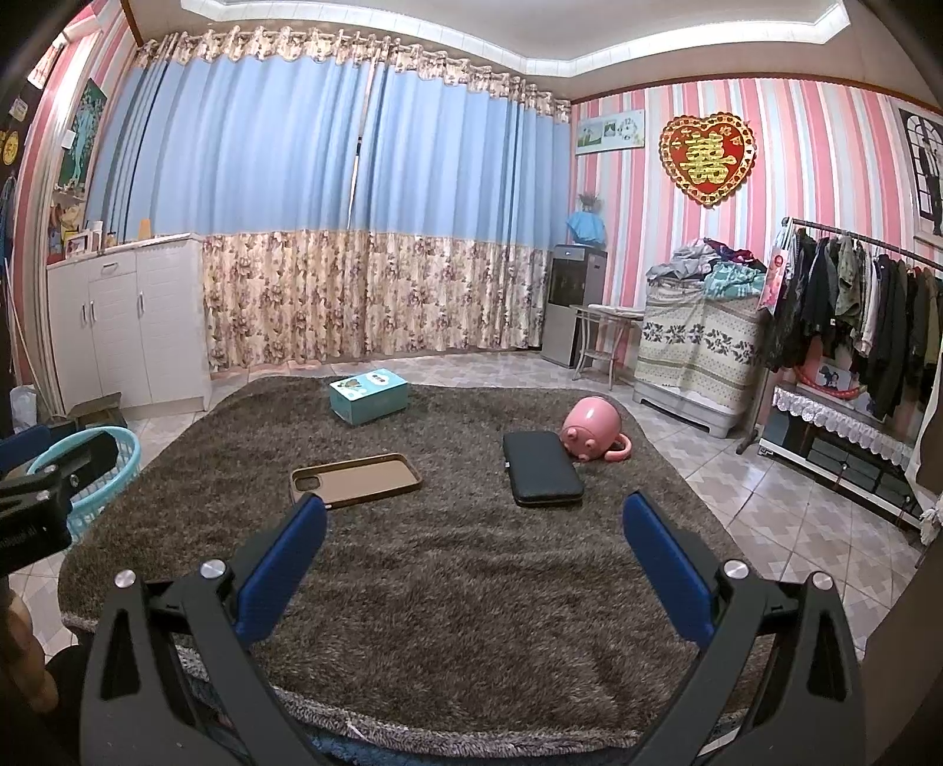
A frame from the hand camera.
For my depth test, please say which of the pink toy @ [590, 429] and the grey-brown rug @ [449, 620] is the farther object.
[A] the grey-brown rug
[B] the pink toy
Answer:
[B]
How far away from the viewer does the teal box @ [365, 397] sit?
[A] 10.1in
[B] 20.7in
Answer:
[B]
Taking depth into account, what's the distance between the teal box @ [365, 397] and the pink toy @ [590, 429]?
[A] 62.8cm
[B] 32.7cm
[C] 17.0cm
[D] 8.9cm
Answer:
[B]
